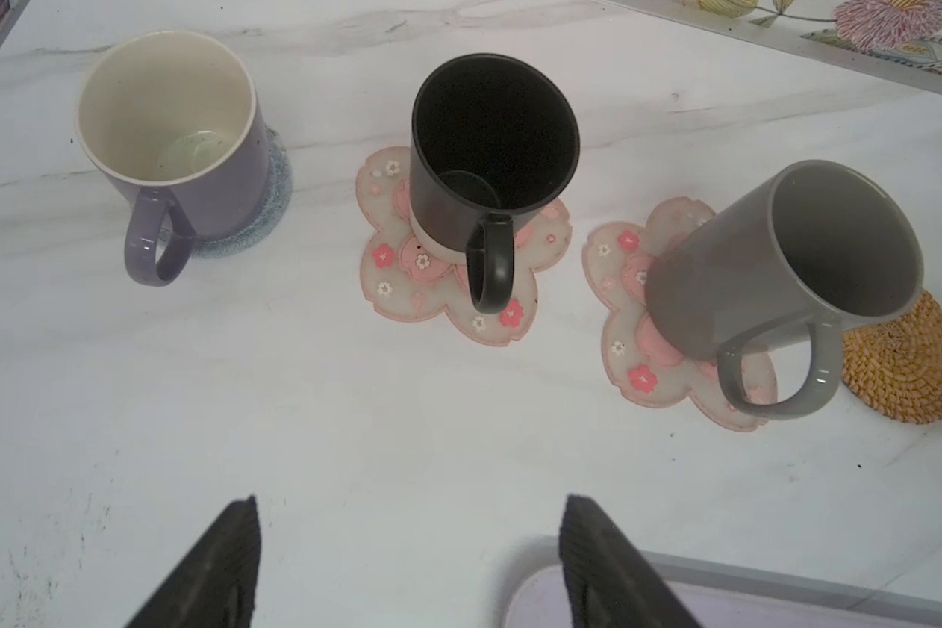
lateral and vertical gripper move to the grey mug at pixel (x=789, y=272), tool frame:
6.9 in right; 1.1 in down
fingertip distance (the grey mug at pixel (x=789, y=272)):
8.9 in
